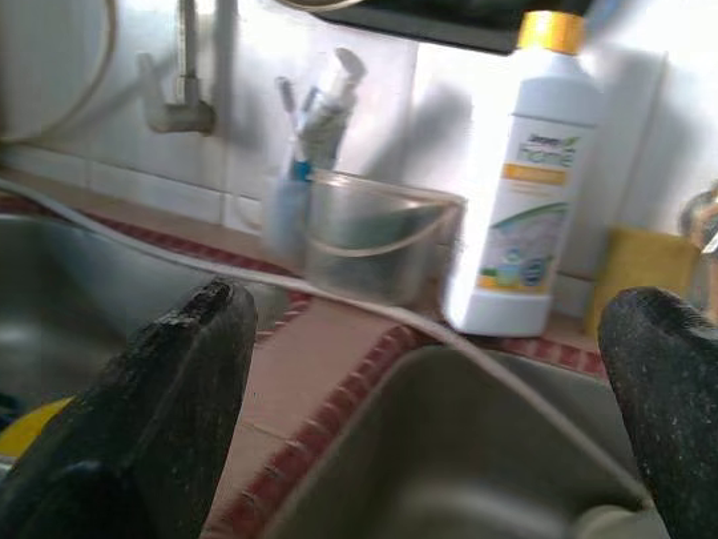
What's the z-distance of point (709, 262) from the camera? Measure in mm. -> 368
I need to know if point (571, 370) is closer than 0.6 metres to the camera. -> Yes
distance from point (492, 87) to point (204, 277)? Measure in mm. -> 289
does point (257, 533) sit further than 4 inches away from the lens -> Yes
